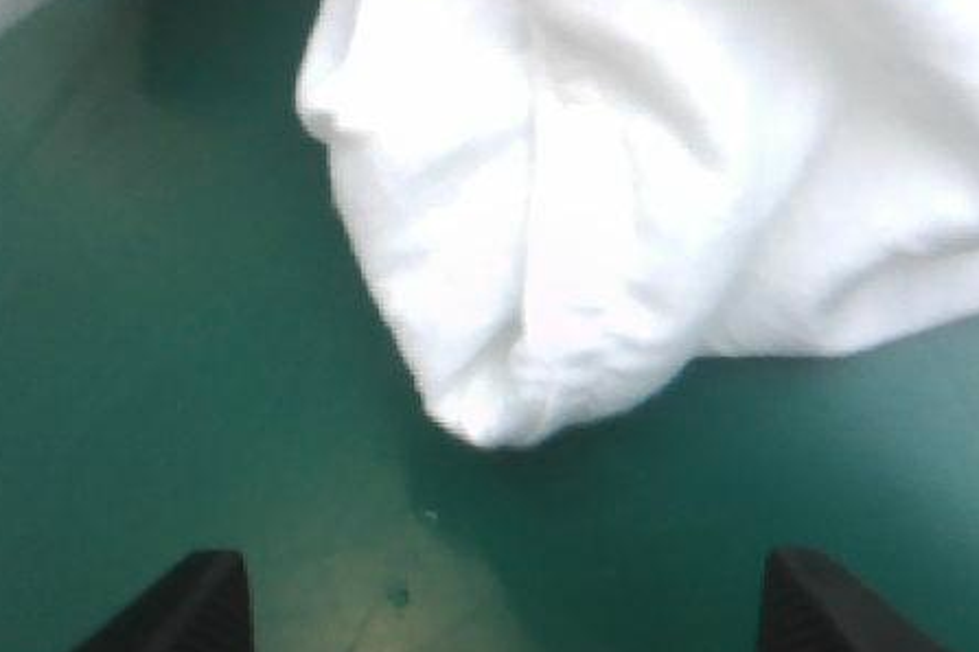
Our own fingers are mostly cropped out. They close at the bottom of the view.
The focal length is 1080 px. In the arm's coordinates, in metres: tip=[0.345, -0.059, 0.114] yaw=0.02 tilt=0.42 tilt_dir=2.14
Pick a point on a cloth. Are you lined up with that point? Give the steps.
Cloth: pixel (649, 121)
Spot straight below the gripper: (573, 556)
Offset right in the picture: about 0.014 m
Offset up in the picture: about 0.059 m
Picture right, in the arm's axes = (cos(yaw), sin(yaw)) = (cos(0.02), sin(0.02)) = (1.000, 0.020)
Picture up, in the arm's axes = (-sin(yaw), cos(yaw)) = (-0.020, 1.000)
Move = offset right * picture right + offset up * picture up = 0.014 * (1.000, 0.020) + 0.059 * (-0.020, 1.000) = (0.013, 0.059) m
New position = tip + move = (0.345, -0.059) + (0.013, 0.059) = (0.358, 0.000) m
Distance to move = sqrt(0.013^2 + 0.059^2) = 0.060 m
Lined up (within 0.02 m)? 0.060 >= 0.02, so no
